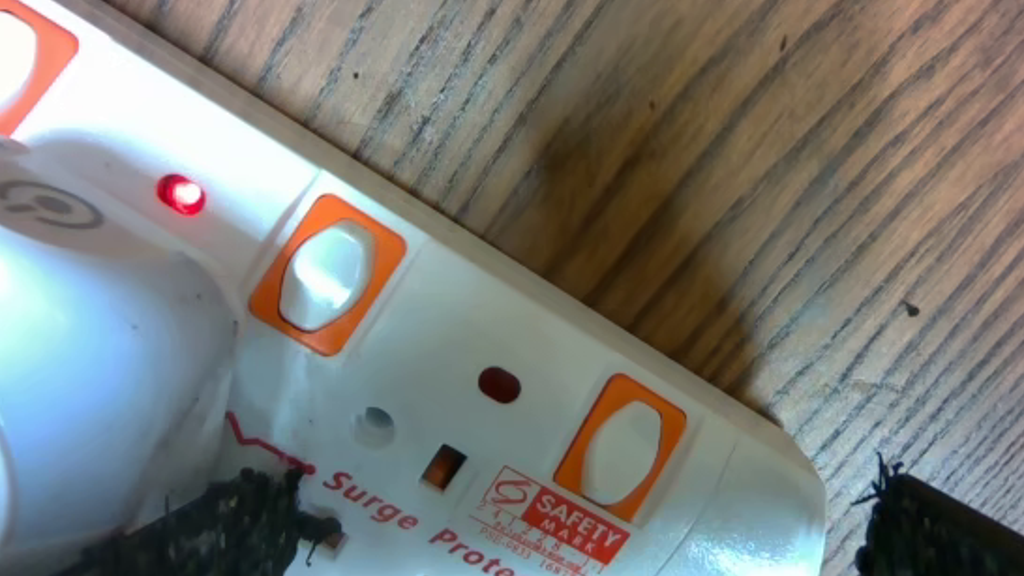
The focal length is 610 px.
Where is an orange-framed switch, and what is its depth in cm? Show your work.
Location: (629, 396)
Opposite edges: (581, 423), (663, 470)
Span in pixels = √((663 - 581)² + (470 - 423)²) = 95 px
Real span ≈ 1.6 cm
Distance from the camera = focal length × real span / span in pixels = 610 × 1.6 / 95 = 10.3 cm
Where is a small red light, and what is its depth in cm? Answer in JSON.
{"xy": [182, 194], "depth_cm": 9.0}
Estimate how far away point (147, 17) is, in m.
0.11
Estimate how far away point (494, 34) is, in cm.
10.7
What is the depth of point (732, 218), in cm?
11.6
